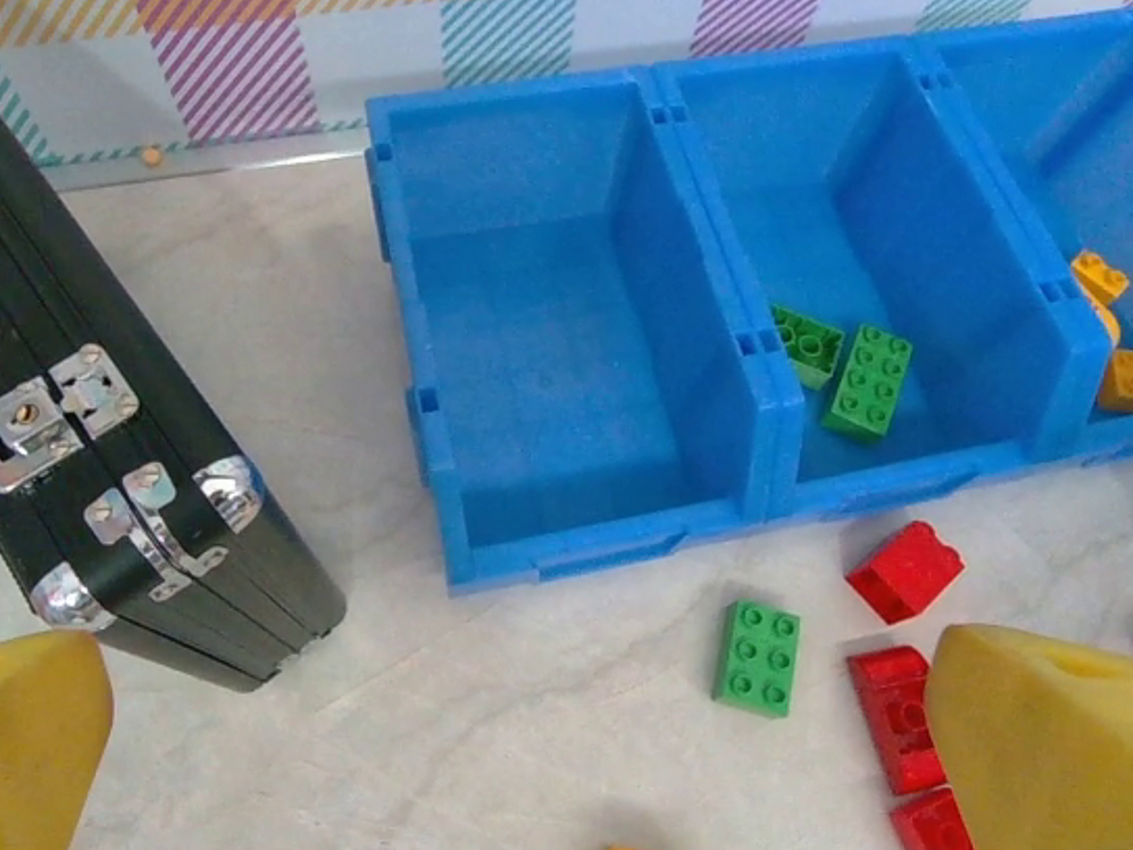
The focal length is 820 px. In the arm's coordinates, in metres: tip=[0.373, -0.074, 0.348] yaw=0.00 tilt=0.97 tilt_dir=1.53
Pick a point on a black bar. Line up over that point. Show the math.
Black bar: at (86, 426)
Spot straight below the gripper: (471, 786)
Offset right in the picture: about -0.109 m
Offset up in the picture: about 0.079 m
Picture right, in the arm's axes = (cos(yaw), sin(yaw)) = (cos(0.00), sin(0.00)) = (1.000, 0.000)
Picture up, in the arm's axes = (-sin(yaw), cos(yaw)) = (0.000, 1.000)
Move = offset right * picture right + offset up * picture up = -0.109 * (1.000, 0.000) + 0.079 * (0.000, 1.000) = (-0.109, 0.079) m
Goal = tip + move = (0.373, -0.074) + (-0.109, 0.079) = (0.264, 0.005) m
Distance to move = sqrt((-0.109)^2 + 0.079^2) = 0.135 m
Already lined up (within 0.02 m)? 0.135 >= 0.02, so no
